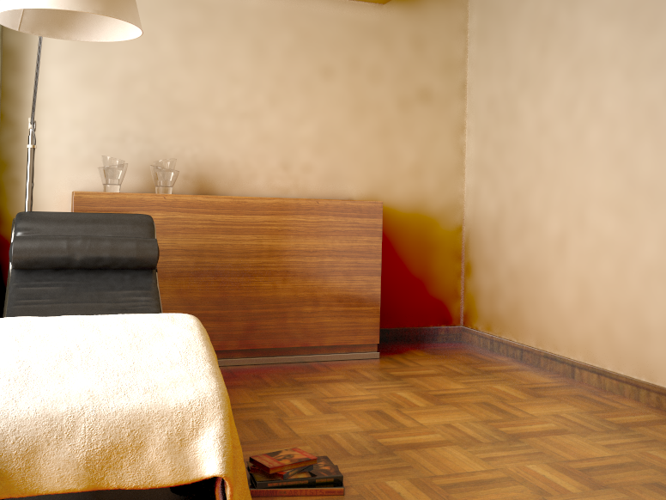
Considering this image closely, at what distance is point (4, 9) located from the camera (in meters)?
2.23

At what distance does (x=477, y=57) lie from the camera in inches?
191

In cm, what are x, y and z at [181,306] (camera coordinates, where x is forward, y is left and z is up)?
(399, 78, -29)

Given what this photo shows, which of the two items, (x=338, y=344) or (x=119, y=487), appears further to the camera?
(x=338, y=344)

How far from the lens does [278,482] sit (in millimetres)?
2325

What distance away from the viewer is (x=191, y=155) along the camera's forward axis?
4395mm

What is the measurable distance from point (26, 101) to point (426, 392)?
260 cm

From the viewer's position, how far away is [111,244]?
312 centimetres

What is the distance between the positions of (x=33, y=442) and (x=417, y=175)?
3.47m

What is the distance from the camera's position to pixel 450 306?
5.04 meters

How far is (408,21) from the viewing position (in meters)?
4.81

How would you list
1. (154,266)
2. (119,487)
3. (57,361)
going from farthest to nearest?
(154,266), (57,361), (119,487)

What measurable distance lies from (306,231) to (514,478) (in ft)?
6.62

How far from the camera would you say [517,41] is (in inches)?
174

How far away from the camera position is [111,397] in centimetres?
191

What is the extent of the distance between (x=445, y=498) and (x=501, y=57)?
3.06 metres

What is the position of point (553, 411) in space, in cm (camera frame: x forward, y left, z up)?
(333, -95, -69)

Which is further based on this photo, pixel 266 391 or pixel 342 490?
pixel 266 391

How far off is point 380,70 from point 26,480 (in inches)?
140

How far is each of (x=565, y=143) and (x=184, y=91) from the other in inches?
85.3

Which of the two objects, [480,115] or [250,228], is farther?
[480,115]

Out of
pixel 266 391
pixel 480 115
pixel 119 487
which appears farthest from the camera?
pixel 480 115

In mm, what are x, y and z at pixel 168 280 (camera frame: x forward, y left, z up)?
(3963, 846, -153)
